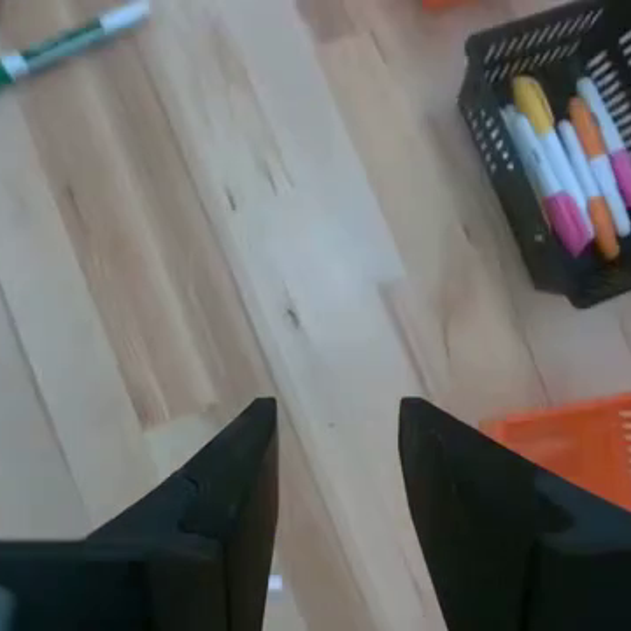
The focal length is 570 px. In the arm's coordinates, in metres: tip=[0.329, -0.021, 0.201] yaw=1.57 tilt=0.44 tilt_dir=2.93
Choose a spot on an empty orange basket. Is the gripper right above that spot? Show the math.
Empty orange basket: at (624, 458)
Spot straight below the gripper: (265, 376)
Error right in the image: about 0.212 m
Error up in the image: about -0.047 m
Image right, in the arm's axes = (cos(yaw), sin(yaw)) = (cos(1.57), sin(1.57)) = (0.001, 1.000)
Image up, in the arm's axes = (-sin(yaw), cos(yaw)) = (-1.000, 0.001)
Move = error right * image right + error up * image up = 0.212 * (0.001, 1.000) + (-0.047) * (-1.000, 0.001) = (0.047, 0.212) m
Goal = tip + move = (0.329, -0.021) + (0.047, 0.212) = (0.376, 0.191) m
Length of the move = sqrt(0.047^2 + 0.212^2) = 0.217 m
Lined up (within 0.02 m)? 0.217 >= 0.02, so no
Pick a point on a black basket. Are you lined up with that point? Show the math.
Black basket: at (545, 263)
Spot straight below the gripper: (265, 376)
Error right in the image: about 0.151 m
Error up in the image: about 0.063 m
Image right, in the arm's axes = (cos(yaw), sin(yaw)) = (cos(1.57), sin(1.57)) = (0.001, 1.000)
Image up, in the arm's axes = (-sin(yaw), cos(yaw)) = (-1.000, 0.001)
Move = error right * image right + error up * image up = 0.151 * (0.001, 1.000) + 0.063 * (-1.000, 0.001) = (-0.063, 0.151) m
Goal = tip + move = (0.329, -0.021) + (-0.063, 0.151) = (0.266, 0.130) m
Length of the move = sqrt((-0.063)^2 + 0.151^2) = 0.164 m
Lined up (within 0.02 m)? 0.164 >= 0.02, so no
